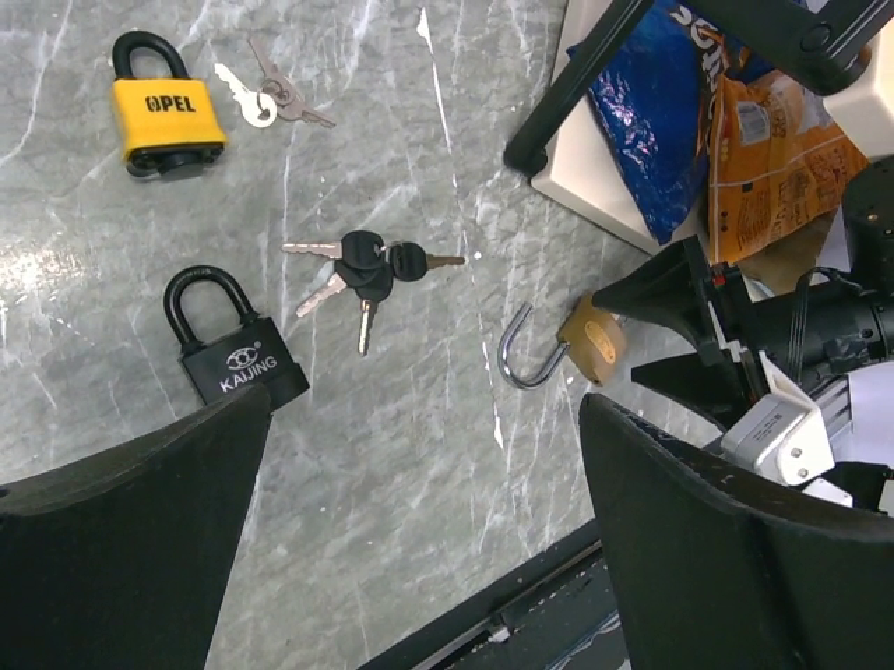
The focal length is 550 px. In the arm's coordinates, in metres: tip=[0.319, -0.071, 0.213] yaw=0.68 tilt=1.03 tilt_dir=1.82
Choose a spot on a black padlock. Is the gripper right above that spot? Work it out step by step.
Black padlock: pixel (253, 355)
Going straight down, the gripper lands at: (253, 373)
Gap right in the image ≈ 0.000 m
Gap up in the image ≈ 0.009 m
Image right, in the arm's axes = (cos(yaw), sin(yaw)) = (cos(0.68), sin(0.68)) = (0.778, 0.629)
Image up, in the arm's axes = (-sin(yaw), cos(yaw)) = (-0.629, 0.778)
Move = gap right × image right + gap up × image up = 0.000 × (0.778, 0.629) + 0.009 × (-0.629, 0.778) = (-0.006, 0.007) m
Goal = tip + move = (0.319, -0.071) + (-0.006, 0.007) = (0.313, -0.064) m
Length of the move = √((-0.006)² + 0.007²) = 0.009 m
Lined up (within 0.02 m)? 0.009 < 0.02, so yes
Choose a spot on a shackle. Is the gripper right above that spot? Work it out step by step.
Shackle: pixel (132, 41)
Going straight down, the gripper lands at: (253, 373)
Gap right in the image ≈ -0.060 m
Gap up in the image ≈ 0.166 m
Image right, in the arm's axes = (cos(yaw), sin(yaw)) = (cos(0.68), sin(0.68)) = (0.778, 0.629)
Image up, in the arm's axes = (-sin(yaw), cos(yaw)) = (-0.629, 0.778)
Move = gap right × image right + gap up × image up = -0.060 × (0.778, 0.629) + 0.166 × (-0.629, 0.778) = (-0.151, 0.091) m
Goal = tip + move = (0.319, -0.071) + (-0.151, 0.091) = (0.168, 0.020) m
Length of the move = √((-0.151)² + 0.091²) = 0.176 m
Lined up (within 0.02 m)? 0.176 ≥ 0.02, so no
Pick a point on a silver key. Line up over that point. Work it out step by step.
Silver key: pixel (337, 285)
Going straight down, the gripper lands at: (253, 373)
Gap right in the image ≈ 0.057 m
Gap up in the image ≈ 0.053 m
Image right, in the arm's axes = (cos(yaw), sin(yaw)) = (cos(0.68), sin(0.68)) = (0.778, 0.629)
Image up, in the arm's axes = (-sin(yaw), cos(yaw)) = (-0.629, 0.778)
Move = gap right × image right + gap up × image up = 0.057 × (0.778, 0.629) + 0.053 × (-0.629, 0.778) = (0.011, 0.077) m
Goal = tip + move = (0.319, -0.071) + (0.011, 0.077) = (0.330, 0.006) m
Length of the move = √(0.011² + 0.077²) = 0.078 m
Already lined up (within 0.02 m)? 0.078 ≥ 0.02, so no
